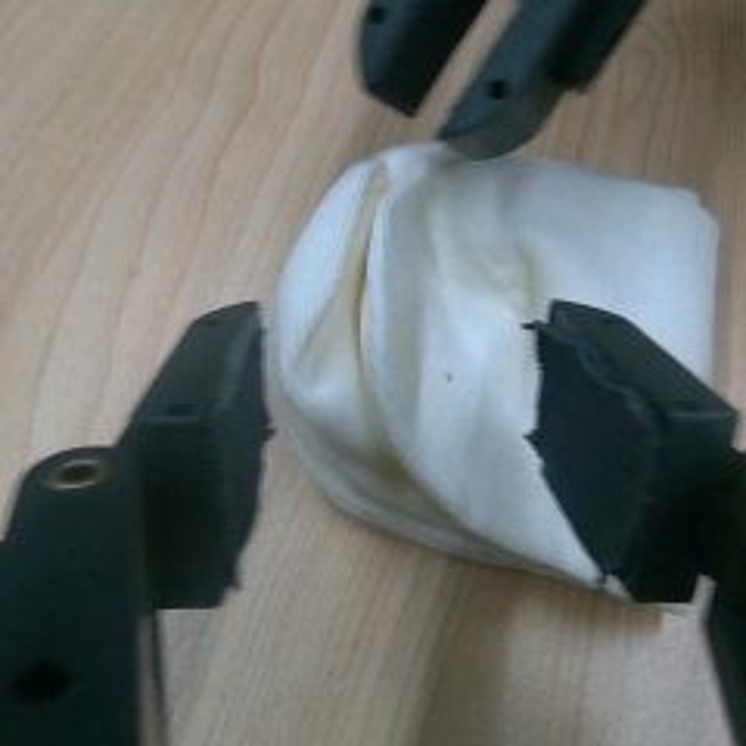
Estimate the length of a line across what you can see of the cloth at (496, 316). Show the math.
True span ~ 8.1 cm
Endpoints: (444, 552), (531, 161)
Apparent span = sqrt((531 - 444)**2 + (552 - 161)**2) = 401 px
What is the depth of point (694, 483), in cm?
6.6
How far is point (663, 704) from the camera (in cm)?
11.5
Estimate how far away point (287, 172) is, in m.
0.191
